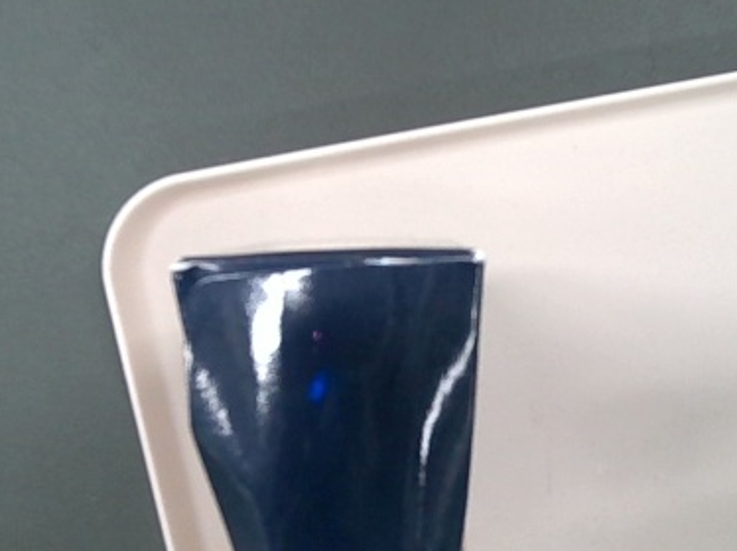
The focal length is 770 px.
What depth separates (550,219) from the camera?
29.4 cm

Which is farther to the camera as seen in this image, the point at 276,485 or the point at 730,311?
the point at 730,311

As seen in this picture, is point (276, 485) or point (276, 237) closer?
point (276, 485)

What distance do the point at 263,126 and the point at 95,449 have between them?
0.138m

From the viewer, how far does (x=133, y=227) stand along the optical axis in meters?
0.289

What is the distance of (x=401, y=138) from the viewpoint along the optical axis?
0.954ft

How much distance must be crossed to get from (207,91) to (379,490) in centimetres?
22.6

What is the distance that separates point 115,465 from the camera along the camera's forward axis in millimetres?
294

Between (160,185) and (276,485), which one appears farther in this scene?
(160,185)

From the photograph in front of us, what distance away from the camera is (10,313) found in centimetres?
29.3

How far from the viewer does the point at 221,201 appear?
0.293 metres

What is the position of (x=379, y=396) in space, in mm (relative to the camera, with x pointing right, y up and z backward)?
(1, -16, -98)

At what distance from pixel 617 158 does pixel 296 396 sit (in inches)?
9.13

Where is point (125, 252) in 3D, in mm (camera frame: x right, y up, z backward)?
(-89, 8, -289)

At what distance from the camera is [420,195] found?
294mm

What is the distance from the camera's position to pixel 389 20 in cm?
29.4

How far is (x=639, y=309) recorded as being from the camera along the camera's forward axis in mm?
294

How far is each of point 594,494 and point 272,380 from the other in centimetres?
23.5

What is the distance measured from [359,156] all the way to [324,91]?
2.7 cm

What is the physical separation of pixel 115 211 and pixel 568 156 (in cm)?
17.2

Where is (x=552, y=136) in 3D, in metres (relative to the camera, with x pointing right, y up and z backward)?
(0.071, 0.053, -0.294)
